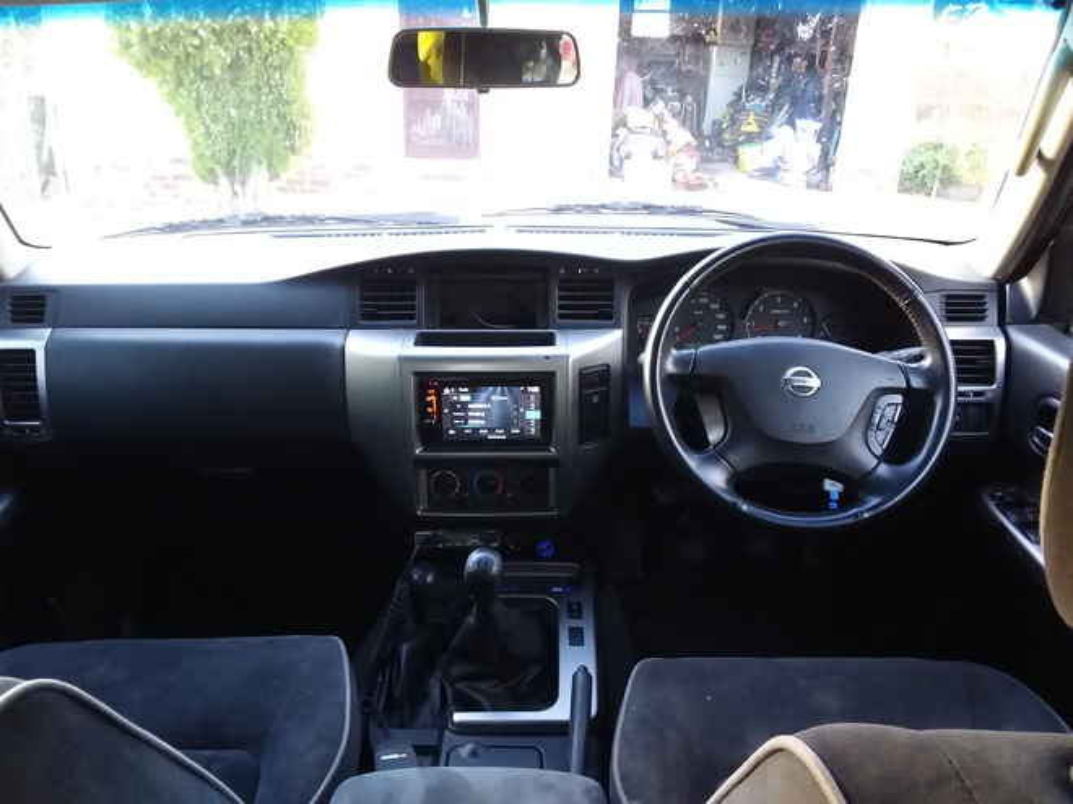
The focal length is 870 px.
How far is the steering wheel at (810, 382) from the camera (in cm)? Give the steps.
Edges: (643, 381), (957, 381)
Real span ≈ 40.7 cm
Span in pixels = 957 - 643 = 314 px
Distance = focal length * real span / span in pixels = 870 * 40.7 / 314 = 112.8 cm
